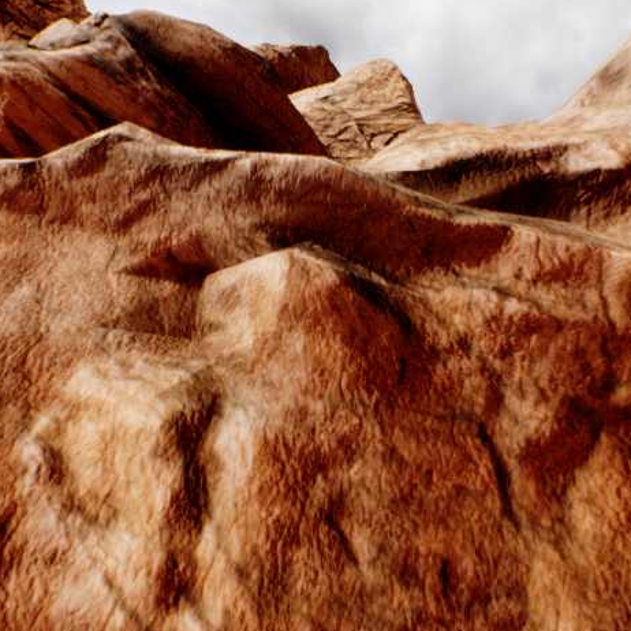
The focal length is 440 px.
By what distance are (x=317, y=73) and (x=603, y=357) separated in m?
69.0

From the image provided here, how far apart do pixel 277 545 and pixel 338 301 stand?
1.90m

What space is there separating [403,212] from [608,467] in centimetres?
269

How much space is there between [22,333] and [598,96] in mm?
6518

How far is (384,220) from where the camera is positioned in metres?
4.00

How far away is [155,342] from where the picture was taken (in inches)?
166

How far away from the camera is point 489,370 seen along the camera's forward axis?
3.64 m

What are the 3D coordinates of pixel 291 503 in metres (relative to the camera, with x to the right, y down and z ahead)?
(-0.18, 1.40, 3.28)

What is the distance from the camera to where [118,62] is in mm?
9920

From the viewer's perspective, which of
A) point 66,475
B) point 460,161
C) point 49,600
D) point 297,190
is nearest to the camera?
point 49,600

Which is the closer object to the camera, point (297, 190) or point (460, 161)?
point (297, 190)

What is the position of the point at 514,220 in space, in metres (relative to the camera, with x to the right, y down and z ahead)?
(1.80, -0.87, 3.93)

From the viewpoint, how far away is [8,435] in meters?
3.61

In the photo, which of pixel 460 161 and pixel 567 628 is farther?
pixel 460 161

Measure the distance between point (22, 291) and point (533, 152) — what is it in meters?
5.17

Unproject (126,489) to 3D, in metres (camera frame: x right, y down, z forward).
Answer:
(-1.44, 1.33, 3.37)

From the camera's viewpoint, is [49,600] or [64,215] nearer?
[49,600]

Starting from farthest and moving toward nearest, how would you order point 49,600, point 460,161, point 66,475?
point 460,161 → point 66,475 → point 49,600

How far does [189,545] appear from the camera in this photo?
318 cm

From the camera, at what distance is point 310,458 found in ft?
11.0

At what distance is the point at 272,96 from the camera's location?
11304 millimetres

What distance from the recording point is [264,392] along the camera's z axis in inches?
139

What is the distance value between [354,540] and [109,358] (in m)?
2.60
